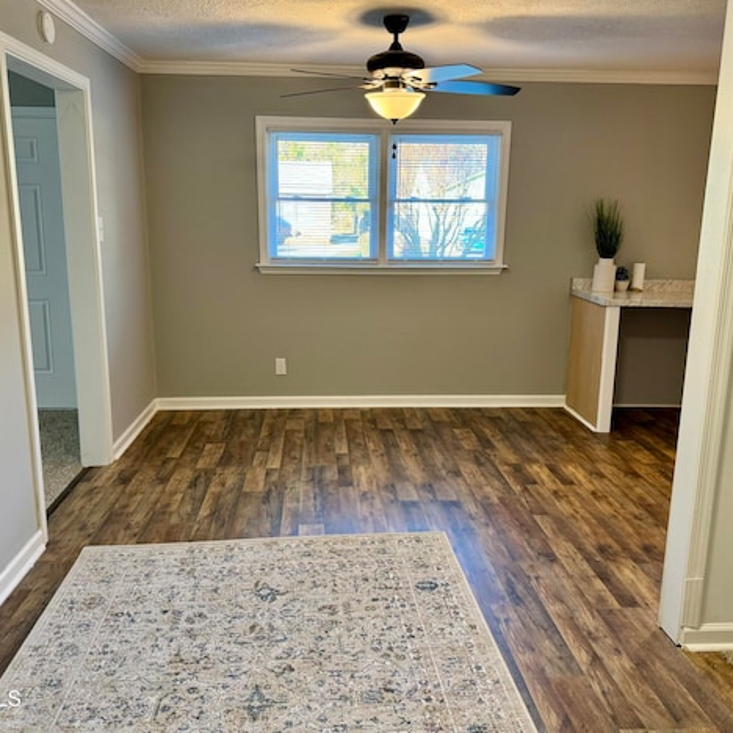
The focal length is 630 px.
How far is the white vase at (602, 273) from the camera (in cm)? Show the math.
Endpoints: (605, 258), (602, 293)
True size ≈ 25.3 cm
Apparent size = √((605 − 602)² + (293 − 258)²) = 35 px
Distance = focal length × true size ÷ apparent size = 630 × 25.3 ÷ 35 = 455.4 cm
